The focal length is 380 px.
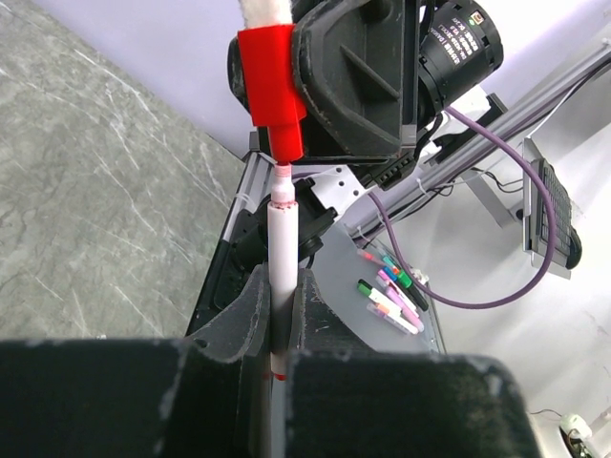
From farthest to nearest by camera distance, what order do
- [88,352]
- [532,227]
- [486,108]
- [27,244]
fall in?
[532,227], [486,108], [27,244], [88,352]

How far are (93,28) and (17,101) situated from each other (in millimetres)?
265

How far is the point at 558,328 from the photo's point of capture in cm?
119.1

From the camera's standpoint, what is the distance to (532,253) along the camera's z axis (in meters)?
0.54

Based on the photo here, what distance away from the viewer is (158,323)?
38.7cm

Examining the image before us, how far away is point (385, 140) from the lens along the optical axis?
0.459 feet

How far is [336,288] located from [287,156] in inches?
22.59

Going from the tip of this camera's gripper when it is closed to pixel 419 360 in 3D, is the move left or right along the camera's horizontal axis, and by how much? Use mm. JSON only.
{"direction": "right", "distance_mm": 16}

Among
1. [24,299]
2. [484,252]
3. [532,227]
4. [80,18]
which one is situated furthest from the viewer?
[484,252]

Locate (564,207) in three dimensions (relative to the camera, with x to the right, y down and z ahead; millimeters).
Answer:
(514, -47, 730)

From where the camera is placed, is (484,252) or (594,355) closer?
(484,252)

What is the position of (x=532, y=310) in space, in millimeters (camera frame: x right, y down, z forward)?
(704, 244, 1143)

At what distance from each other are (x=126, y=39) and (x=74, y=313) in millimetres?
497

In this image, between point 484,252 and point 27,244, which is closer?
point 27,244

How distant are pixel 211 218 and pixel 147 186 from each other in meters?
0.10

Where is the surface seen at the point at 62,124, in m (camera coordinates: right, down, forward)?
(-0.294, -0.130, 0.450)

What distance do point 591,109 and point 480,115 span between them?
496 millimetres

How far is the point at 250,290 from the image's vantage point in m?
0.11

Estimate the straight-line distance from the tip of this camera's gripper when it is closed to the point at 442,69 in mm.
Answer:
170

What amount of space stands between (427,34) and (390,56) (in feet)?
0.32

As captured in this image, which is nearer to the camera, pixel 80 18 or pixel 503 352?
pixel 80 18

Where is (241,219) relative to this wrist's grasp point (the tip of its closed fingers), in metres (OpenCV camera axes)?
(-0.091, -0.035, 0.426)

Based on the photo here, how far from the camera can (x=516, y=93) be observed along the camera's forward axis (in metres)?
0.68

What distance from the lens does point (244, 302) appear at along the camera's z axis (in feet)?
0.34

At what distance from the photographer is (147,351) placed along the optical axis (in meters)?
0.03

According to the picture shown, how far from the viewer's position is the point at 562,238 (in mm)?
712

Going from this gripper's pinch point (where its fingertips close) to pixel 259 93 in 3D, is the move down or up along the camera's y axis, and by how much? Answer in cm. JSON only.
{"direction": "up", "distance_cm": 5.2}
